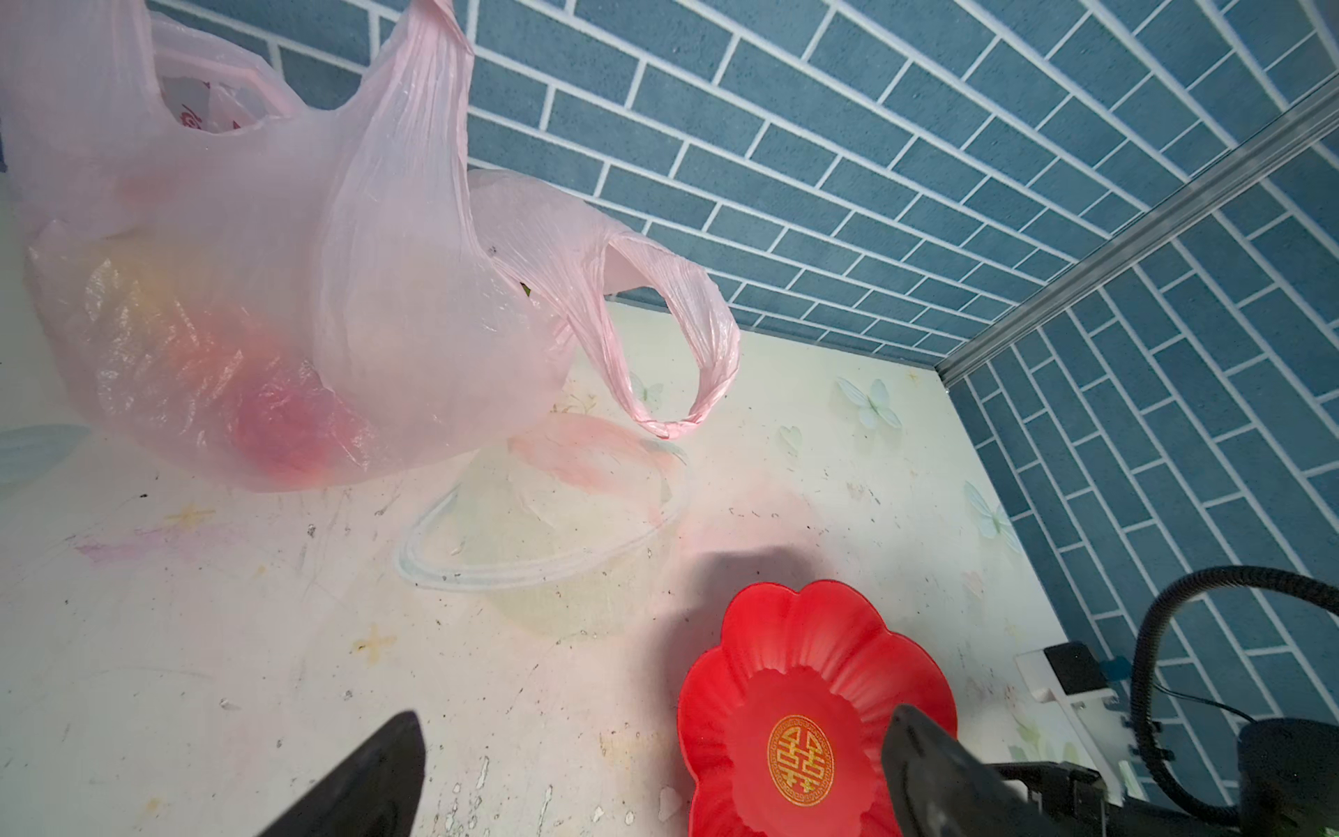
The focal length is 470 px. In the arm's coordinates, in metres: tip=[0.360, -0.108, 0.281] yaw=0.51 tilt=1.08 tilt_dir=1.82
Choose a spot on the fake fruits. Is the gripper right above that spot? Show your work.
Fake fruits: at (287, 430)
Spot straight below the gripper: (463, 758)
Gap right in the image ≈ -0.143 m
Gap up in the image ≈ 0.162 m
Image right, in the arm's axes = (cos(yaw), sin(yaw)) = (cos(0.51), sin(0.51)) = (0.873, 0.488)
Image up, in the arm's axes = (-sin(yaw), cos(yaw)) = (-0.488, 0.873)
Move = gap right * image right + gap up * image up = -0.143 * (0.873, 0.488) + 0.162 * (-0.488, 0.873) = (-0.204, 0.072) m
New position = tip + move = (0.360, -0.108) + (-0.204, 0.072) = (0.156, -0.036) m
Distance to move = sqrt((-0.204)^2 + 0.072^2) = 0.216 m
Lined up (within 0.02 m)? 0.216 >= 0.02, so no
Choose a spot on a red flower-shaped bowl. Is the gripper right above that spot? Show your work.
Red flower-shaped bowl: at (803, 653)
Spot straight below the gripper: (463, 758)
Gap right in the image ≈ 0.262 m
Gap up in the image ≈ 0.072 m
Image right, in the arm's axes = (cos(yaw), sin(yaw)) = (cos(0.51), sin(0.51)) = (0.873, 0.488)
Image up, in the arm's axes = (-sin(yaw), cos(yaw)) = (-0.488, 0.873)
Move = gap right * image right + gap up * image up = 0.262 * (0.873, 0.488) + 0.072 * (-0.488, 0.873) = (0.194, 0.191) m
New position = tip + move = (0.360, -0.108) + (0.194, 0.191) = (0.554, 0.083) m
Distance to move = sqrt(0.194^2 + 0.191^2) = 0.272 m
Lined up (within 0.02 m)? 0.272 >= 0.02, so no
